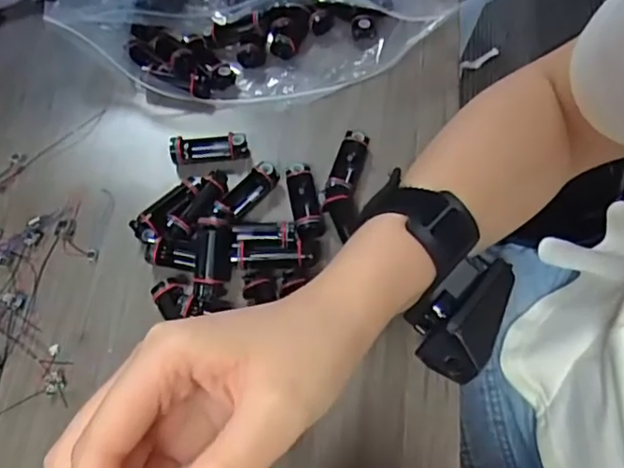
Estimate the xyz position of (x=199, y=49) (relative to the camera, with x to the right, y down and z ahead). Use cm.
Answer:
(-7.9, -13.0, 41.4)

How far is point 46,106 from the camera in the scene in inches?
16.62

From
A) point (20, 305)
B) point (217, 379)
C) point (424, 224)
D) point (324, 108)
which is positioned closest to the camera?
point (217, 379)

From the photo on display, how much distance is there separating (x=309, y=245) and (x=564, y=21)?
61.10 inches

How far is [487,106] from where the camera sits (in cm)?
35.4

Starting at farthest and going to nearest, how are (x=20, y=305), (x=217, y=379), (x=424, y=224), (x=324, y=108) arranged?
1. (x=324, y=108)
2. (x=20, y=305)
3. (x=424, y=224)
4. (x=217, y=379)

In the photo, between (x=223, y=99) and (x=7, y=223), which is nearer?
(x=7, y=223)

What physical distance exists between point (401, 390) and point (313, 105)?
0.200 m

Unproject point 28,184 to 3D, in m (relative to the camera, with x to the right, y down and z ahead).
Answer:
(-0.187, -0.033, 0.393)

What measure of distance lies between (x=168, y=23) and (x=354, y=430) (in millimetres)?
312

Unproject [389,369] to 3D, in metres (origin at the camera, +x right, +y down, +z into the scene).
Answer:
(0.040, 0.071, 0.321)

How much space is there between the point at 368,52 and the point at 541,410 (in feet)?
0.949

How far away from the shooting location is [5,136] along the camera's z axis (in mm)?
410

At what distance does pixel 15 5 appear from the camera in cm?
46.7

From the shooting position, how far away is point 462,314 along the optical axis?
0.961 feet

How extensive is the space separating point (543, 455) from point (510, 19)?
50.95 inches

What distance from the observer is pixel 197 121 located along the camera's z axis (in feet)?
1.364

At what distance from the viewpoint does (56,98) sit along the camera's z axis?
426 mm

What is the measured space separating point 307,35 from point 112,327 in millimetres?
252

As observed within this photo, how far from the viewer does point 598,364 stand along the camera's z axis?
406mm

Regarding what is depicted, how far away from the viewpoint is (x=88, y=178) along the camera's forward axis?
39.0cm

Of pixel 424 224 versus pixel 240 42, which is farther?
pixel 240 42

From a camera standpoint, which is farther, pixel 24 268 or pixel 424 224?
pixel 24 268
